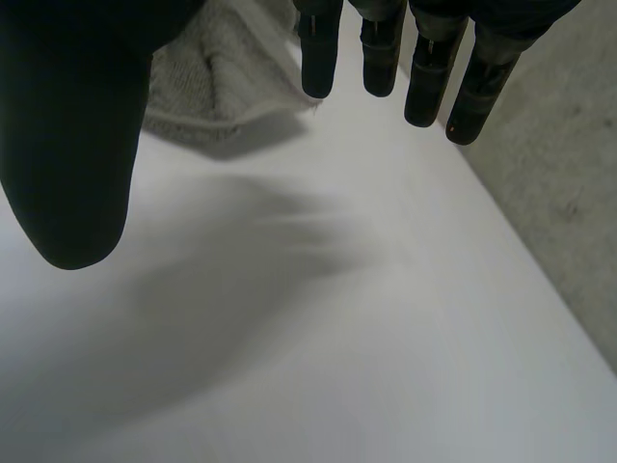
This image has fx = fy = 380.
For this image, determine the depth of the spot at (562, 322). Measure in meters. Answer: Somewhere near 0.487 m.
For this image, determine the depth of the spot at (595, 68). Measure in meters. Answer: Somewhere near 0.489 m.
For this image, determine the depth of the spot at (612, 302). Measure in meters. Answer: Somewhere near 0.491 m.
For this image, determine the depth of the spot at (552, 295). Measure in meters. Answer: Somewhere near 0.508 m.
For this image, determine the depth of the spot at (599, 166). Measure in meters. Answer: Somewhere near 0.492 m.
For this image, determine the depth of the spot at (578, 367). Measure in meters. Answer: Somewhere near 0.452 m.
